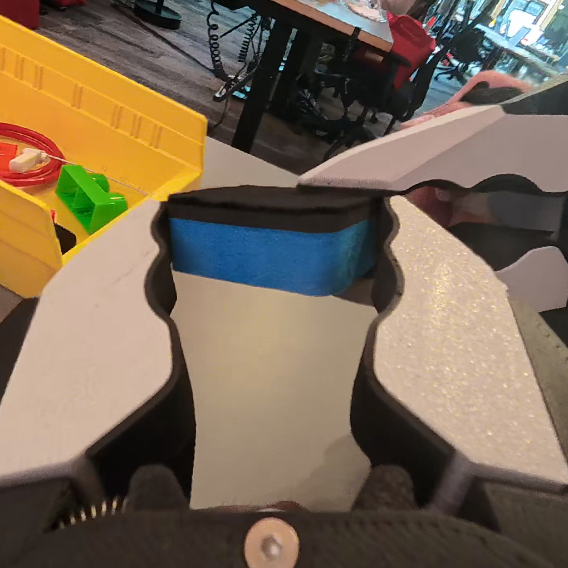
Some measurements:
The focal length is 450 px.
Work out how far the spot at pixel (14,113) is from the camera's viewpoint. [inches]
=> approx. 18.0 in
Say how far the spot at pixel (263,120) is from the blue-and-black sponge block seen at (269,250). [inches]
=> approx. 106.0 in
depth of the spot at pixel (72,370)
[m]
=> approx. 0.075 m
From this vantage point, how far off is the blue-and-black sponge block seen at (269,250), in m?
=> approx. 0.111 m
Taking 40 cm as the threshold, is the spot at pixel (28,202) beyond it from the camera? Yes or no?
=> no
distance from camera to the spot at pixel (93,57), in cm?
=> approx. 238.5 cm
